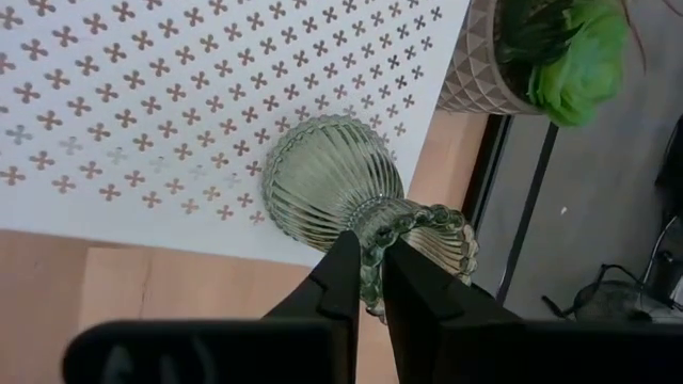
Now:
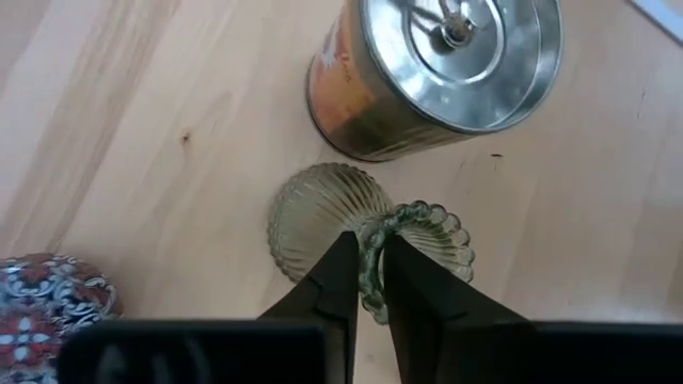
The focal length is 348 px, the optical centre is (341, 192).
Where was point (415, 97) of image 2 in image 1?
out of view
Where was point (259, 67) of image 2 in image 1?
out of view
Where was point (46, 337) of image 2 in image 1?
out of view
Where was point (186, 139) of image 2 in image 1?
out of view
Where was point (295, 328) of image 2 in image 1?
on the gripper
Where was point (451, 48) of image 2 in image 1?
out of view
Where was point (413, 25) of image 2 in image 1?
out of view
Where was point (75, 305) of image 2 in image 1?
out of view
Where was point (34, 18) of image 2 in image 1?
out of view
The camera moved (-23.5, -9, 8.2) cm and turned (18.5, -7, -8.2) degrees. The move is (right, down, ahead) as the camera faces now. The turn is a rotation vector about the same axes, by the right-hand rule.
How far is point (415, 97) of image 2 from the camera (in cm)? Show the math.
Match in image 1: out of view, so can't triangulate
Estimated depth ≈ 10.9 cm
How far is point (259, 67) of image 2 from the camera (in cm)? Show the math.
Match in image 1: out of view, so can't triangulate
Estimated depth ≈ 18.1 cm
